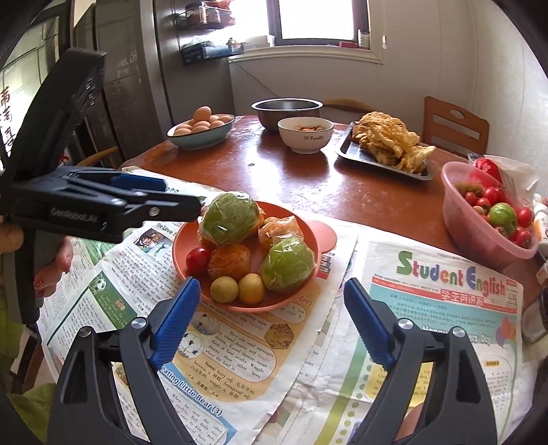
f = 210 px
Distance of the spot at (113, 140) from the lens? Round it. 94 cm
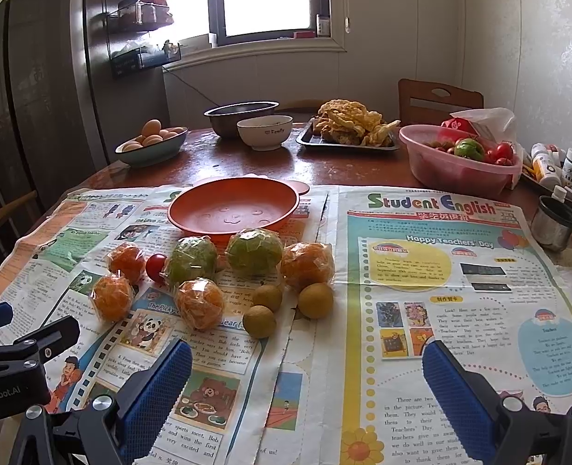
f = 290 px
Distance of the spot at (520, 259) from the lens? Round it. 24 cm
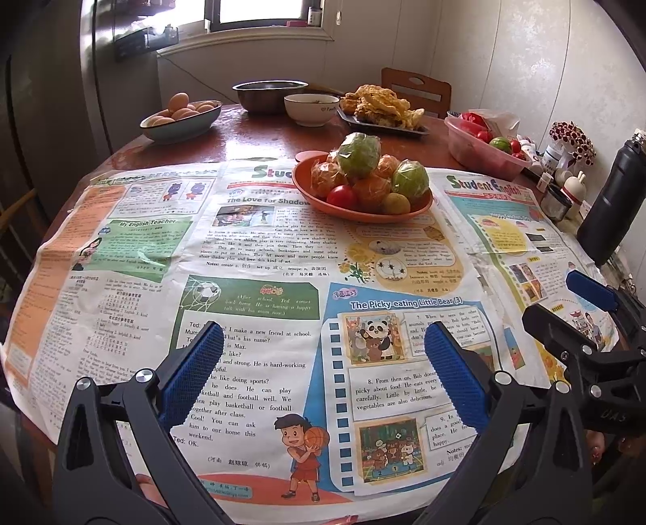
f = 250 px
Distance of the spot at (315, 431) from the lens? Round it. 12 cm
